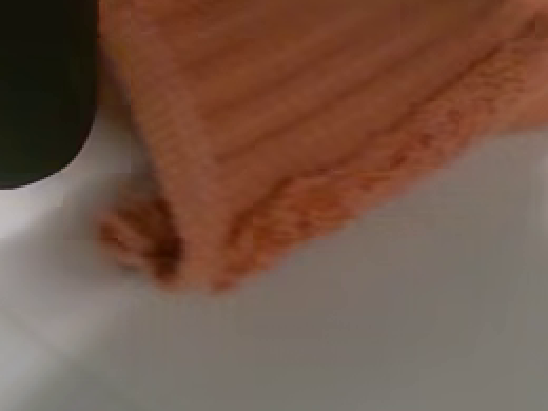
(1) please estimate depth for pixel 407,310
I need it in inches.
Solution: 6.1 inches
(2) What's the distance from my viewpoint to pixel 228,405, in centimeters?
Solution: 13.0 centimeters
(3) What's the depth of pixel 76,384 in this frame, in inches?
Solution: 4.9 inches
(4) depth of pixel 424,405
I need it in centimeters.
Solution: 14.1 centimeters
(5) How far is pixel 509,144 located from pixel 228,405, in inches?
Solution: 4.3 inches
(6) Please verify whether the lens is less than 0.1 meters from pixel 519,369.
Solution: No
